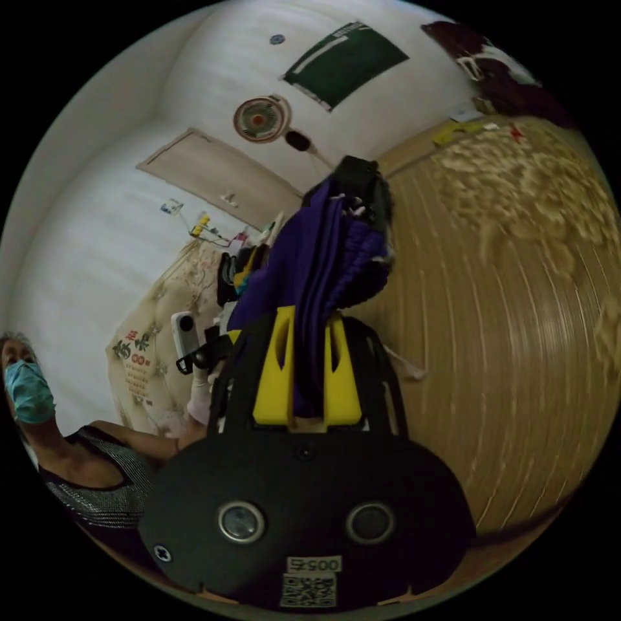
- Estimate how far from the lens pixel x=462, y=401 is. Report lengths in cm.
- 20.0 centimetres
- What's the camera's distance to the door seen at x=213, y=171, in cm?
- 141.0 centimetres
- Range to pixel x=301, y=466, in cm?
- 4.1 centimetres
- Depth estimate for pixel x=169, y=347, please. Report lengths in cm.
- 99.6 centimetres
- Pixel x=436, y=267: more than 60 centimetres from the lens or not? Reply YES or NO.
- NO
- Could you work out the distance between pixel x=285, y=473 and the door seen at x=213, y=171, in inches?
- 92.7 inches
